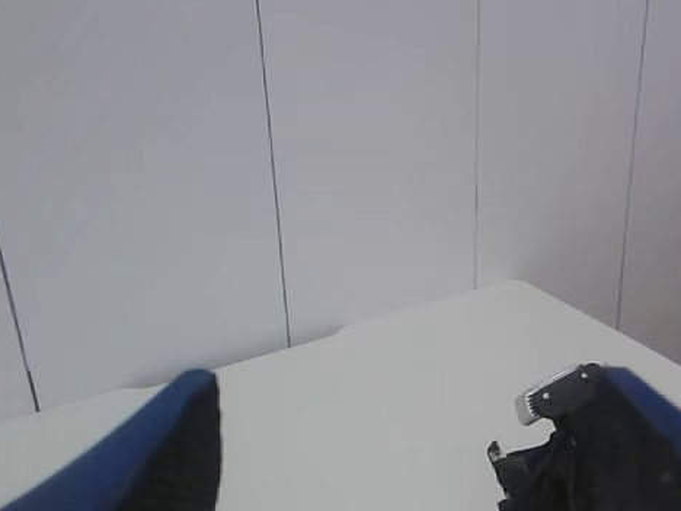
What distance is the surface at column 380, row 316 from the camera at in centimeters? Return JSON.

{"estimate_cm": 134.5}

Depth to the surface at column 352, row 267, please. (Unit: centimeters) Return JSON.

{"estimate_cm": 128.0}

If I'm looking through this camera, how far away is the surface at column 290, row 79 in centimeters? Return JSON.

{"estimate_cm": 110.6}

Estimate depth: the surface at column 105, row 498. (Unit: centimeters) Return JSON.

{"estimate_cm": 8.3}

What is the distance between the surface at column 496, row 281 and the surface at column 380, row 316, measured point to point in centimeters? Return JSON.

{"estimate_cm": 26.7}

